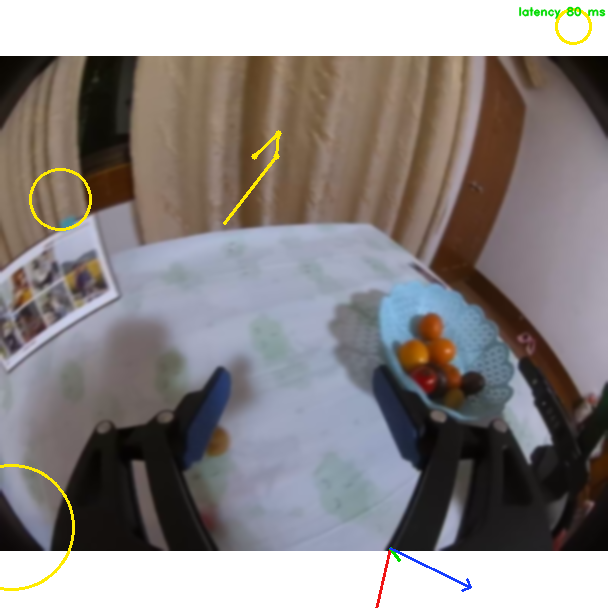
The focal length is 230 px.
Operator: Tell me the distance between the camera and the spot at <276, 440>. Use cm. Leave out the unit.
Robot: 19.0
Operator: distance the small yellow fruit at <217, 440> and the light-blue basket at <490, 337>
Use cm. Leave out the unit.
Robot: 37.1
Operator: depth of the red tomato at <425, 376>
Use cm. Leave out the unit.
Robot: 19.6
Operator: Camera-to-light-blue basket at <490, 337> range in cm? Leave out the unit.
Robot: 26.2
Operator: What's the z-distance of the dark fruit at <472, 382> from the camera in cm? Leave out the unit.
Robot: 21.9
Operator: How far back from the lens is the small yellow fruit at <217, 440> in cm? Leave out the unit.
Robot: 16.4
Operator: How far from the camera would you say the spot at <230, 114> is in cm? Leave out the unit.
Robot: 44.0
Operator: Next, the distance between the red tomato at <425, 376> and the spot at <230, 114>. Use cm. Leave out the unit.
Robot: 70.0
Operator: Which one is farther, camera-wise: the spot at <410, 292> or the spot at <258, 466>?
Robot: spot at <410, 292>
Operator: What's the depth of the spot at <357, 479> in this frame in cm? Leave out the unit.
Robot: 16.5
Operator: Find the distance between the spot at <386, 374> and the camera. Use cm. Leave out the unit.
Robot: 9.8
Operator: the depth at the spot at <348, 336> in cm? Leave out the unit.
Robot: 29.6
